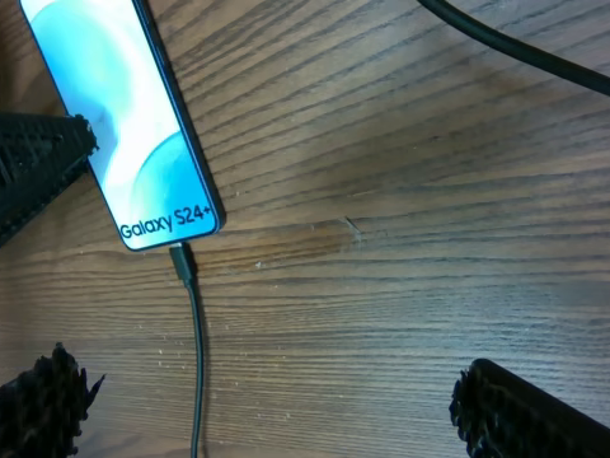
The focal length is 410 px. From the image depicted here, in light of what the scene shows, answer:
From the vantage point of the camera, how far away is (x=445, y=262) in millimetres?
197

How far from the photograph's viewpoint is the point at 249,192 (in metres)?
0.217

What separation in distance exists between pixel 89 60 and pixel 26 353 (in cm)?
27.1

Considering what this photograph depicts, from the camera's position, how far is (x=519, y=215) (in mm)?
179

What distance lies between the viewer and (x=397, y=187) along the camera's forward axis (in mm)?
192

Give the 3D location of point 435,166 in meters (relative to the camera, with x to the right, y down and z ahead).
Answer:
(0.057, -0.027, 0.183)

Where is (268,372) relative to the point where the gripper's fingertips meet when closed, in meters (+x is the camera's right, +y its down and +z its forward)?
(-0.017, 0.055, 0.162)

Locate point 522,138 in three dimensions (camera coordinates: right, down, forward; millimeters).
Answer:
(87, -36, 169)

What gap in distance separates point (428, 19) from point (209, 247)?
6.26 inches

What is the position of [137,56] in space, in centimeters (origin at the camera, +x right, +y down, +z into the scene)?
(-8.4, -8.7, 20.2)

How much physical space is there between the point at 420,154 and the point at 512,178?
0.039 m

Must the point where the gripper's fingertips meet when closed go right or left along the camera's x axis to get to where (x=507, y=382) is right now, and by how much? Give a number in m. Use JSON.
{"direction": "right", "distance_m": 0.045}

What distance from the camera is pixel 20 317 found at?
32.9cm

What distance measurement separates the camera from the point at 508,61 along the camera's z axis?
0.529 feet

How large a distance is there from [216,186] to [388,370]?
0.450 ft

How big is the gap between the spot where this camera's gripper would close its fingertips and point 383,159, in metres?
0.122

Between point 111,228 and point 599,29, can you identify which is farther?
point 111,228

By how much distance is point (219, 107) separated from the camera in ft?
0.678

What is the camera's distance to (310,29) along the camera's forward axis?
0.591 feet

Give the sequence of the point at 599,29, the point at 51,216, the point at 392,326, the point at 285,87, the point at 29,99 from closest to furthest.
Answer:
the point at 599,29 < the point at 285,87 < the point at 392,326 < the point at 29,99 < the point at 51,216

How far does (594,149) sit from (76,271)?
30.6cm

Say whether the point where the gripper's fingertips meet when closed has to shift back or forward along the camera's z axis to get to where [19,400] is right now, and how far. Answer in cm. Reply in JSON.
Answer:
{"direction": "back", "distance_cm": 2.7}

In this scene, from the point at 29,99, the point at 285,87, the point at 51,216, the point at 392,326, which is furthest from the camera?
the point at 51,216

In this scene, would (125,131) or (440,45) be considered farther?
(125,131)

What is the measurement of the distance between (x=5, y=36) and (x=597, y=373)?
14.33 inches

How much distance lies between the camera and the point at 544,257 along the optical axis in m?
0.181

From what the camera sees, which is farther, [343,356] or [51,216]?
[51,216]
